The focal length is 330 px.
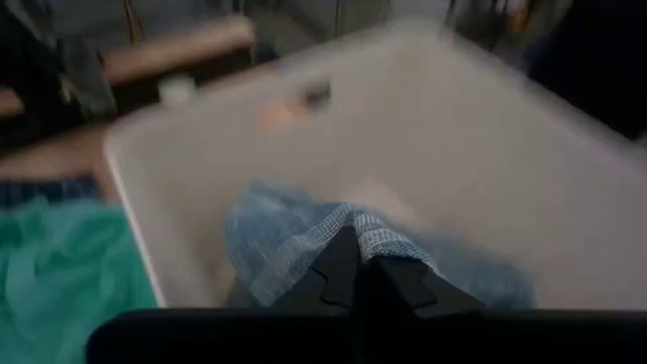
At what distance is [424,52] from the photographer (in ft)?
1.059

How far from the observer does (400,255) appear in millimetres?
81

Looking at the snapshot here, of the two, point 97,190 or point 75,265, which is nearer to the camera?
point 75,265

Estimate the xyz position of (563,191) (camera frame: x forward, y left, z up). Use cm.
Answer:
(27.7, -20.2, -0.7)

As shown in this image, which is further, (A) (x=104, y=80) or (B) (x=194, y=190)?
(A) (x=104, y=80)

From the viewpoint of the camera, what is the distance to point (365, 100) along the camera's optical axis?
1.108 feet

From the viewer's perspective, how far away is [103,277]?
30.0 cm

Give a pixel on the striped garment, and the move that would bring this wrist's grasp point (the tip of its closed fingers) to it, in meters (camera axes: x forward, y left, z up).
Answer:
[381, 238], offset (-0.017, -0.005, 0.003)

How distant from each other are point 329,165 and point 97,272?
25.0 centimetres

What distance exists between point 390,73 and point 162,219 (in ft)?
0.823

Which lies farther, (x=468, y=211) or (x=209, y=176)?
(x=468, y=211)

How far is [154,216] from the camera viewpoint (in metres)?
0.213

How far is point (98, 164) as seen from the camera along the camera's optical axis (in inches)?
19.09

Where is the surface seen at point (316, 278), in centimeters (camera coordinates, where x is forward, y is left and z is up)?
(6.9, 0.2, -2.0)

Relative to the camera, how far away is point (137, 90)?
1.856 ft

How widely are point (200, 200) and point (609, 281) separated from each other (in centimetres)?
35.8

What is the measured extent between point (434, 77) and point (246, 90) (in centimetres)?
19.0

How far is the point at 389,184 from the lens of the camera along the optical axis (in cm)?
44.6
